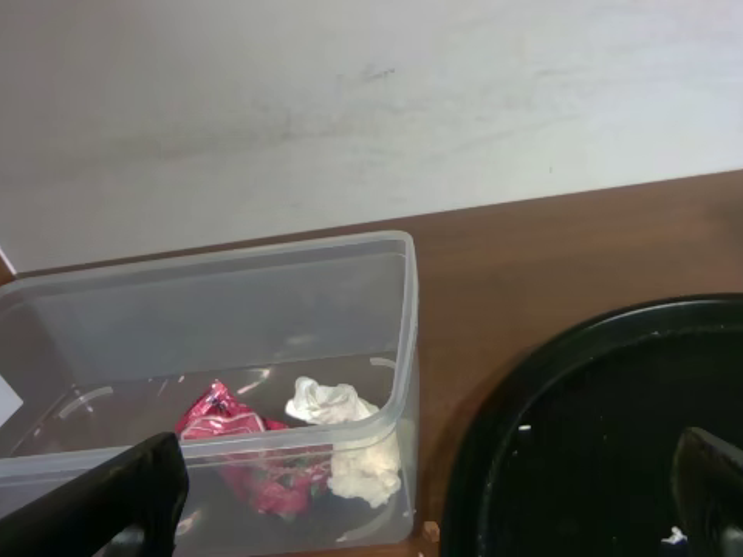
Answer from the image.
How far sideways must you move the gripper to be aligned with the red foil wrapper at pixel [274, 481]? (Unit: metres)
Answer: Left 0.069 m
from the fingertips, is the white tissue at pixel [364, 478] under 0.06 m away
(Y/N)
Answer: N
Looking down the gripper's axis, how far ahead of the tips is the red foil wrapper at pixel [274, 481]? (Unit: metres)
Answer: Roughly 0.087 m
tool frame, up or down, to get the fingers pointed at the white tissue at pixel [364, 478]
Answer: Down
